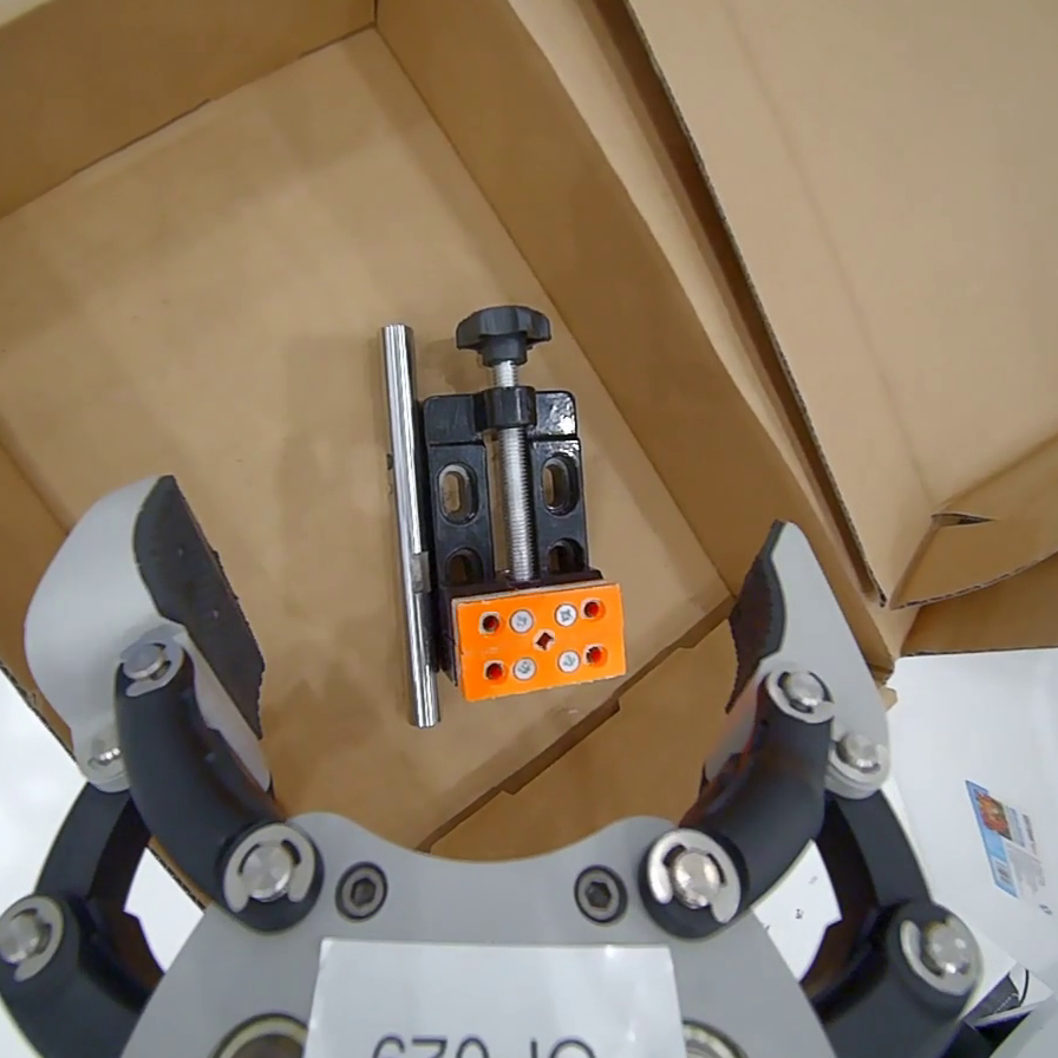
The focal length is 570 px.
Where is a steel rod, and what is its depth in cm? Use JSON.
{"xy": [405, 524], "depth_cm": 20.8}
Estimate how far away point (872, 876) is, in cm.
7.1
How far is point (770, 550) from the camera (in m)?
0.11
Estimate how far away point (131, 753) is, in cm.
7.1
